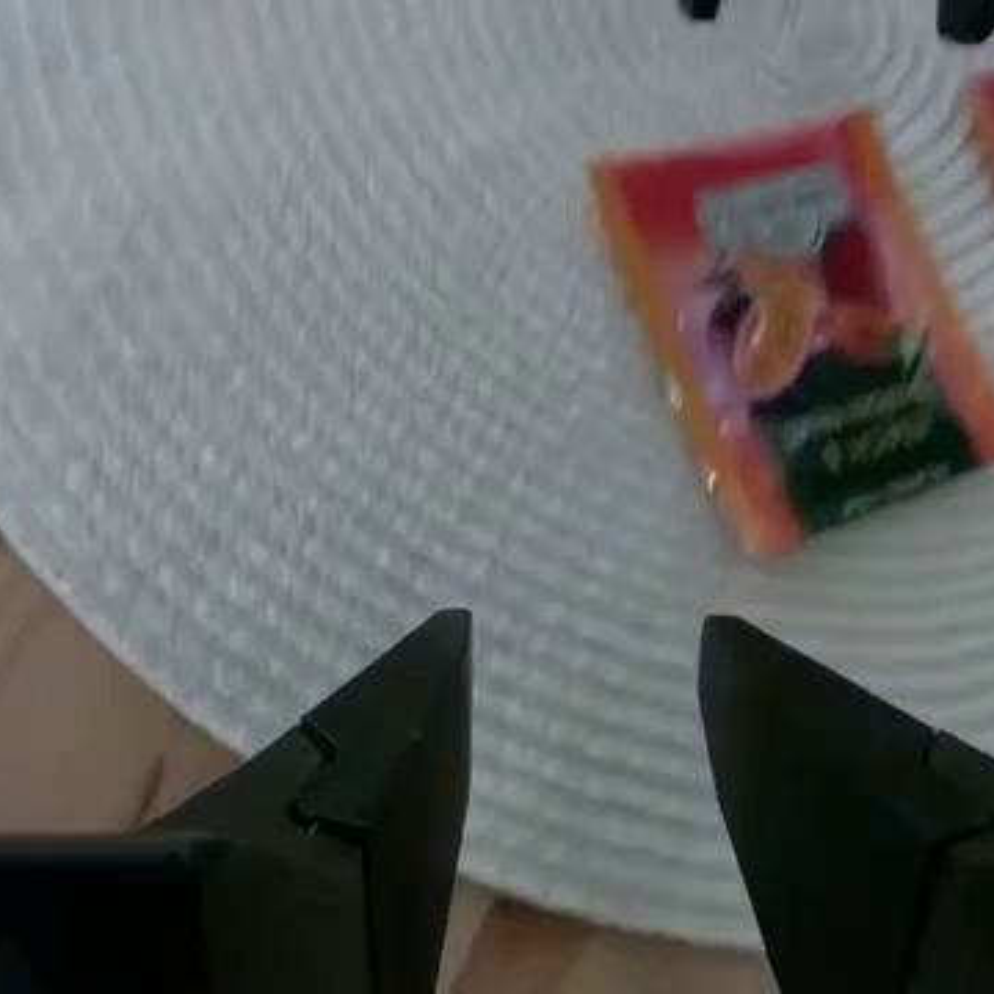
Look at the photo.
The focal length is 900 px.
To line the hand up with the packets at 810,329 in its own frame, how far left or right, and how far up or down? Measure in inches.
Right 1.7 inches, up 1.1 inches
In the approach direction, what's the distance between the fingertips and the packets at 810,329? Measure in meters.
Roughly 0.075 meters
